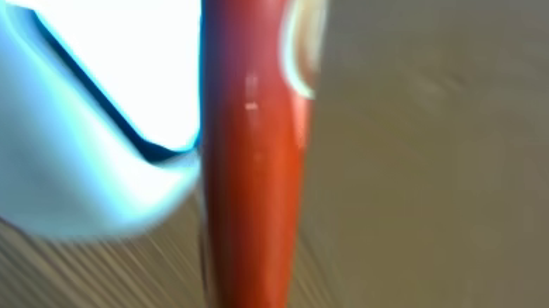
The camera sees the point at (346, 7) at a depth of 227 millimetres.
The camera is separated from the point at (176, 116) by 122 millimetres.
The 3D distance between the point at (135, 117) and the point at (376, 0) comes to 148 millimetres.
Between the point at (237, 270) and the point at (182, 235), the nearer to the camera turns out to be the point at (237, 270).
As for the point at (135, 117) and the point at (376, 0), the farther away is the point at (376, 0).
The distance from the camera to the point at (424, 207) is 288 millimetres.
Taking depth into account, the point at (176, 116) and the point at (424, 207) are 209 millimetres apart.
